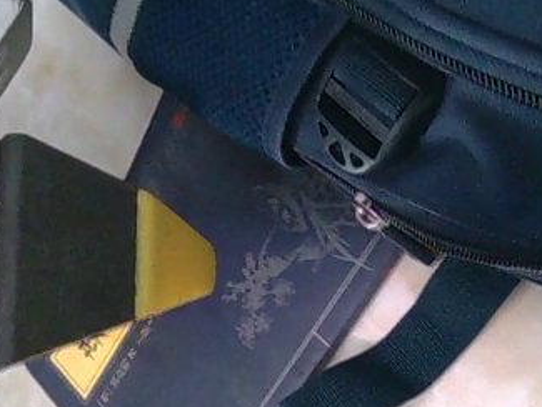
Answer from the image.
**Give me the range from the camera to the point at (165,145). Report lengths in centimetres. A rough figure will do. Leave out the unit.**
31

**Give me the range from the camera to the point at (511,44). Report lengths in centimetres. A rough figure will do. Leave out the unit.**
14

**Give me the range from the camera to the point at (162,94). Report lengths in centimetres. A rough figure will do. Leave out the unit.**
32

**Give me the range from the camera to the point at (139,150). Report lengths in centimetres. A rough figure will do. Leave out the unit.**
32

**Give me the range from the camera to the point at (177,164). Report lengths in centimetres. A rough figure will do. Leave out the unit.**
30

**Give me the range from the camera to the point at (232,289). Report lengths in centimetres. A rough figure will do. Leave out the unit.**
27

